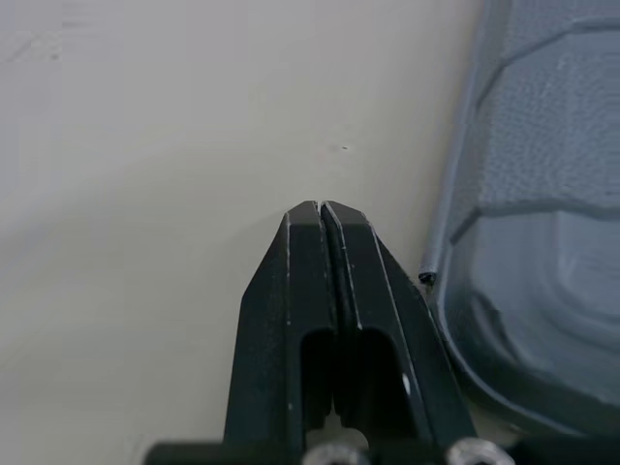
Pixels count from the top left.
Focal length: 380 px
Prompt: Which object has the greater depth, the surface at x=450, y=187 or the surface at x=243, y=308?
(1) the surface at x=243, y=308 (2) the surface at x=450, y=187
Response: (2) the surface at x=450, y=187

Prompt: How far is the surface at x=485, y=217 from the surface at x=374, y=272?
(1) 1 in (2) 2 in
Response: (1) 1 in

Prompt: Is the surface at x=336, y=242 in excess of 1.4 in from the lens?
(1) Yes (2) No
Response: (1) Yes

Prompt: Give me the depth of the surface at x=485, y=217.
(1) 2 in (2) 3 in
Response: (2) 3 in

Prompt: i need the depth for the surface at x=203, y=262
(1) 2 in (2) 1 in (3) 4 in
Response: (3) 4 in

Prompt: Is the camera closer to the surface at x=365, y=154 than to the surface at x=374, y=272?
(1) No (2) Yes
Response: (1) No

